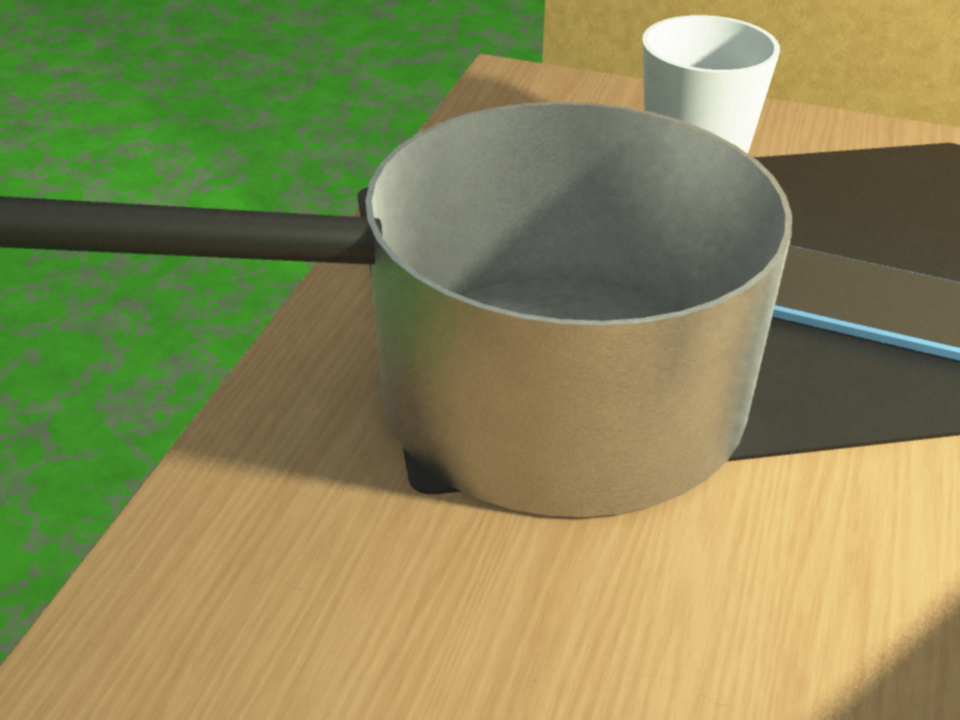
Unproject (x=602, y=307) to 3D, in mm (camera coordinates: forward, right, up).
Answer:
(695, 70, 30)

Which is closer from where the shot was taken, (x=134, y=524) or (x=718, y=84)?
(x=134, y=524)

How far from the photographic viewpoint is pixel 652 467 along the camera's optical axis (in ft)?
1.83

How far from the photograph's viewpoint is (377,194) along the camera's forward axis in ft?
1.93

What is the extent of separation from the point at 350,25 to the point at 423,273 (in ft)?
6.94

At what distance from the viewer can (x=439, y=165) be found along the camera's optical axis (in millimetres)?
642

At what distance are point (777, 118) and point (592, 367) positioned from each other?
0.46 meters

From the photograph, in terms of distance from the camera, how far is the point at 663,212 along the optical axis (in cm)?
67.0

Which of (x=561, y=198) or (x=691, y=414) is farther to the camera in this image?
(x=561, y=198)

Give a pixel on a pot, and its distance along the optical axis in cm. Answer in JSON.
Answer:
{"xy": [536, 250], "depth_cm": 70.4}

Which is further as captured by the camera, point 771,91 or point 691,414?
point 771,91

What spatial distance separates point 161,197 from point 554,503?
1.66 meters

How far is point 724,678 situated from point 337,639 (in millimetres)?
163

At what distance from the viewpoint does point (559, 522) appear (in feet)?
1.88

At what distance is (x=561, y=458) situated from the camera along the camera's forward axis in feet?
1.79

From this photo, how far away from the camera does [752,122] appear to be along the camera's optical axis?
2.459 feet

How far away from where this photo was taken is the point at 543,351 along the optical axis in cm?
50.8

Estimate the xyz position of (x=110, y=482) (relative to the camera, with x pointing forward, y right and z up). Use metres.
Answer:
(1.538, -0.468, -0.155)
